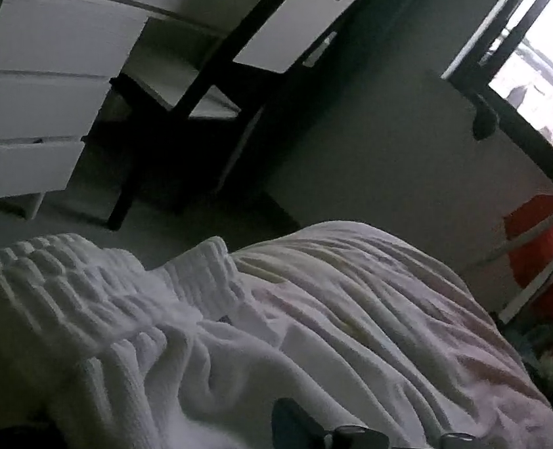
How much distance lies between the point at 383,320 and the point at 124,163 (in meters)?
1.37

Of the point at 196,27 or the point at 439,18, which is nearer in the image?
the point at 196,27

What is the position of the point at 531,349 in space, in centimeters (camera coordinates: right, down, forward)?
(77.1, 33.4, 127.1)

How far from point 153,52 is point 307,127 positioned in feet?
2.33

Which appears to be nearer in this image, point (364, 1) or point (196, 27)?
point (196, 27)

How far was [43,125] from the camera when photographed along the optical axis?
973 millimetres

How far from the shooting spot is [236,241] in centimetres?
172.2

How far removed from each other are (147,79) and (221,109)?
0.25 meters

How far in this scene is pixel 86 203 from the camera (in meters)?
1.37

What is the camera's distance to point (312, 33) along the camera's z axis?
130.7 centimetres

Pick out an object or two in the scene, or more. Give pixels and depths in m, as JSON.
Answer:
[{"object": "bed", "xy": [410, 306], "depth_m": 0.516}]

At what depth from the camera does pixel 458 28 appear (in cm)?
162.9

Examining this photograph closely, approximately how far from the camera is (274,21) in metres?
1.13

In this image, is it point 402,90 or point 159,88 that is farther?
point 402,90

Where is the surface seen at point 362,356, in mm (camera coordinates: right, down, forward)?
(74, 107, 392)

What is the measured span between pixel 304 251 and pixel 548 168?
1.35m

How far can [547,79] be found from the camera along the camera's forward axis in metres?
1.63

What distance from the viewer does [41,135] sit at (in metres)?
0.99
